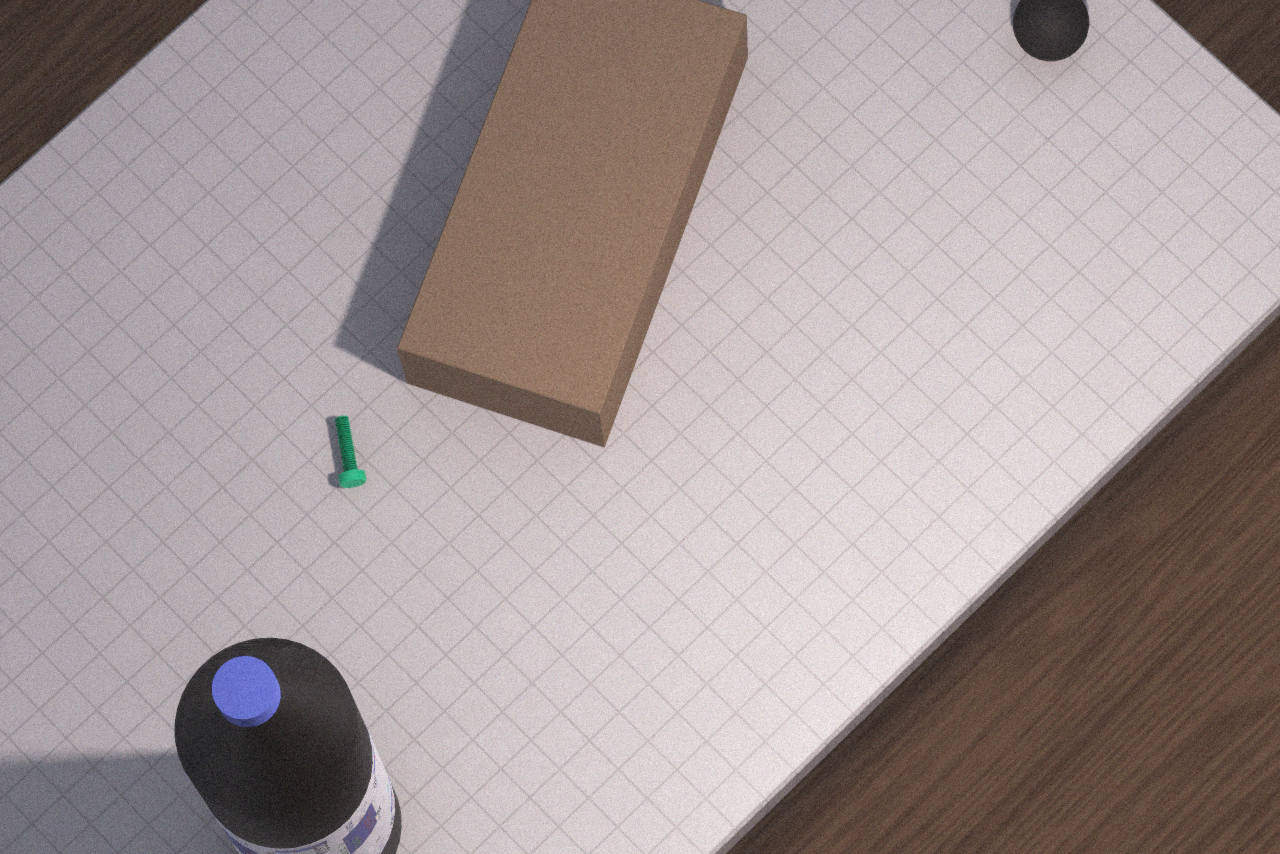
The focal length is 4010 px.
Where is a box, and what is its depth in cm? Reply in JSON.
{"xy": [574, 209], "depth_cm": 218.2}
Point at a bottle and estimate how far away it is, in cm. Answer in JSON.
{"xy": [285, 753], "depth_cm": 188.8}
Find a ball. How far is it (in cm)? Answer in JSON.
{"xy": [1050, 27], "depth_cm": 222.8}
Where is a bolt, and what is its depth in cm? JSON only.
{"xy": [348, 456], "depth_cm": 219.9}
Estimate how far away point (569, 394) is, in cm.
215.0
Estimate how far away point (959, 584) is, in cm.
217.6
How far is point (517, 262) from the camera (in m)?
2.174
